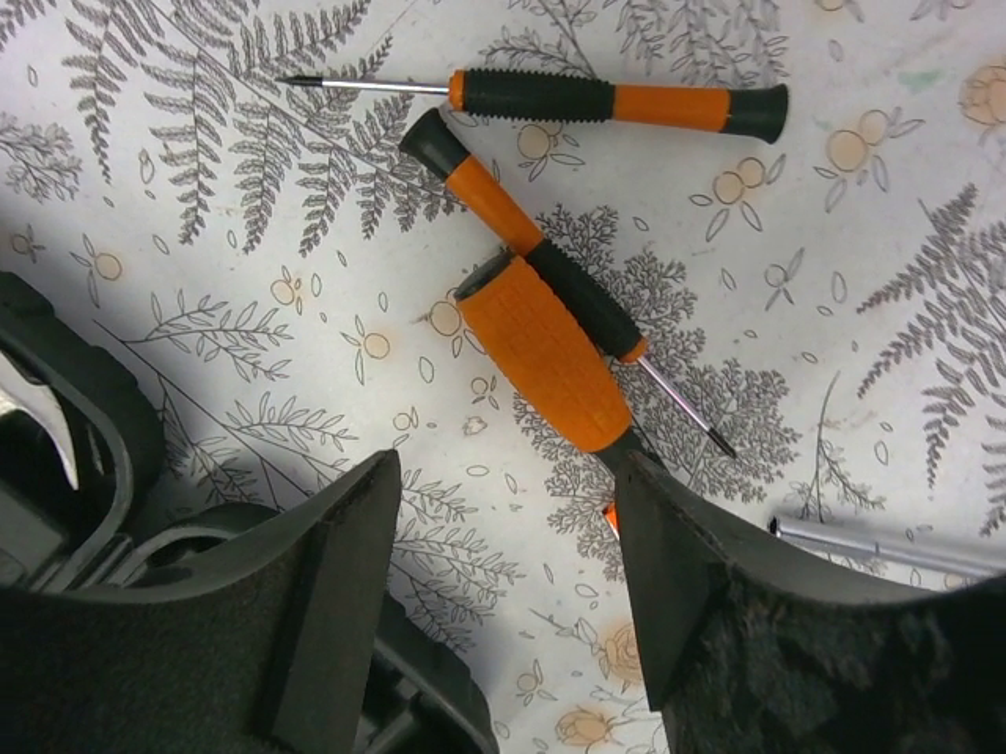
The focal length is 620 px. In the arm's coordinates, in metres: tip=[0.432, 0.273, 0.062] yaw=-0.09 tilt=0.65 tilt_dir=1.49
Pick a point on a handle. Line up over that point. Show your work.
Handle: at (528, 333)
Spot straight below the gripper: (508, 403)
Error right in the image ~ 0.006 m
Error up in the image ~ 0.027 m
Image right, in the arm's axes = (cos(yaw), sin(yaw)) = (cos(-0.09), sin(-0.09)) = (0.996, -0.090)
Image up, in the arm's axes = (-sin(yaw), cos(yaw)) = (0.090, 0.996)
Move = error right * image right + error up * image up = 0.006 * (0.996, -0.090) + 0.027 * (0.090, 0.996) = (0.008, 0.026) m
Goal = tip + move = (0.432, 0.273) + (0.008, 0.026) = (0.440, 0.299) m
Length of the move = sqrt(0.008**2 + 0.026**2) = 0.027 m
Already lined up (within 0.02 m)? 0.027 >= 0.02, so no
